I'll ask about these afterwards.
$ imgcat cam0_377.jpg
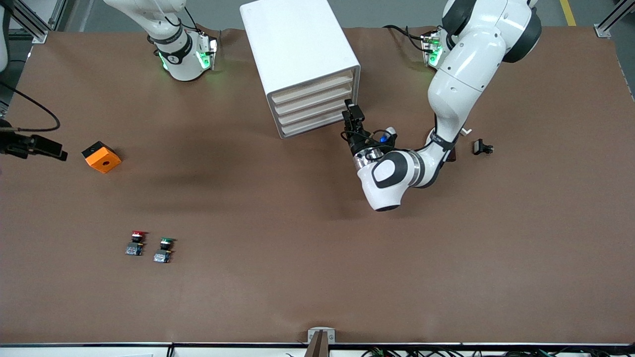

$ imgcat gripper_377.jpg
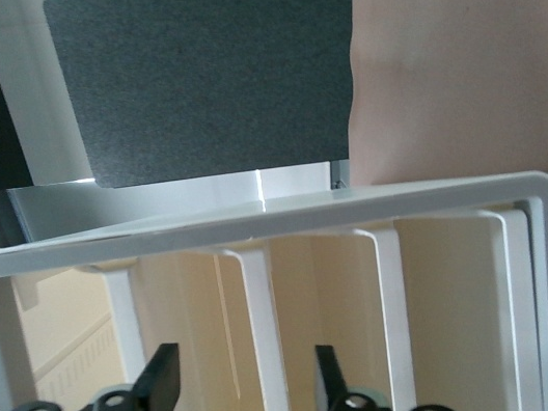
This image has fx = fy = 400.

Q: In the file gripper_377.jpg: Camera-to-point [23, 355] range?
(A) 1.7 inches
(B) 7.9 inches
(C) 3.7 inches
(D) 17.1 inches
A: B
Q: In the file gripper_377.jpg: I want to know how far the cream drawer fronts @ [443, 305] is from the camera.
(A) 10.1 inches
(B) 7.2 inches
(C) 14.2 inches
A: A
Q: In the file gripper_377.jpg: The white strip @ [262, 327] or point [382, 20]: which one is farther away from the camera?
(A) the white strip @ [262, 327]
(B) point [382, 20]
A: B
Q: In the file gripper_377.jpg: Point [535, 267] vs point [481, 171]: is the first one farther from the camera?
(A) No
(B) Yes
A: A
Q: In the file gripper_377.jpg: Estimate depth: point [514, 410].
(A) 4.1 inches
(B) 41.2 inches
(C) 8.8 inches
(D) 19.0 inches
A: C
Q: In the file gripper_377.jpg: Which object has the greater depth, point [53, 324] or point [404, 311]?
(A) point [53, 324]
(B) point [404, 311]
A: A
